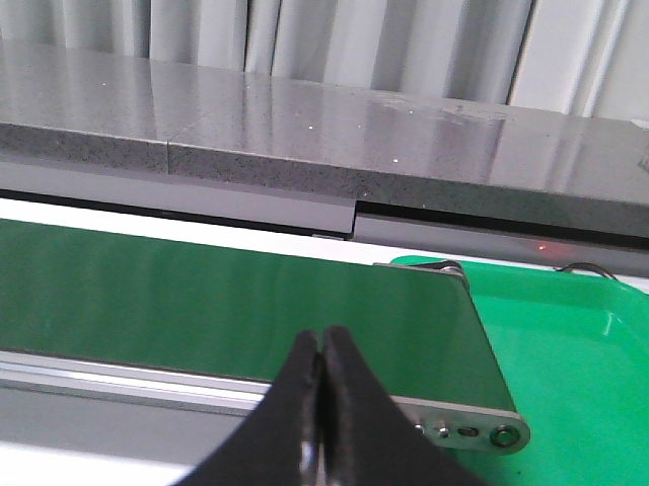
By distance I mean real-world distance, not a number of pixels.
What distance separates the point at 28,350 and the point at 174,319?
0.075 m

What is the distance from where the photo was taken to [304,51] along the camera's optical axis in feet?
3.056

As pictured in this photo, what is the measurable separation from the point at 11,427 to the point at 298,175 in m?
0.333

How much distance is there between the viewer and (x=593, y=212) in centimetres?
52.4

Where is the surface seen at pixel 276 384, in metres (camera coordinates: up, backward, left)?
(-0.027, -0.088, 0.009)

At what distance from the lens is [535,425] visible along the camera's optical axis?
1.095 ft

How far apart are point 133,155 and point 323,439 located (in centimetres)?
49.6

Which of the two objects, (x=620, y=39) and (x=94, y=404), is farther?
(x=620, y=39)

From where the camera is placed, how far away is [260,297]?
0.331 meters

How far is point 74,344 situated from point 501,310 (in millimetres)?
351

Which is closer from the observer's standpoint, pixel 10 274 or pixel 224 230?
pixel 10 274

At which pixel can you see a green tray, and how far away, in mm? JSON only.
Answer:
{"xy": [569, 344], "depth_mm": 421}

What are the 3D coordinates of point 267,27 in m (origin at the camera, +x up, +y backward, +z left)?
(0.376, -0.916, 0.112)

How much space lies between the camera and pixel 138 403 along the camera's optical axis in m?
0.274

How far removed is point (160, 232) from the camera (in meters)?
0.529

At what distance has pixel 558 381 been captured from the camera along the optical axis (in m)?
0.377

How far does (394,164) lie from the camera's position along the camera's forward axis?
545 mm

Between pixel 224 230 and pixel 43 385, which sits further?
pixel 224 230
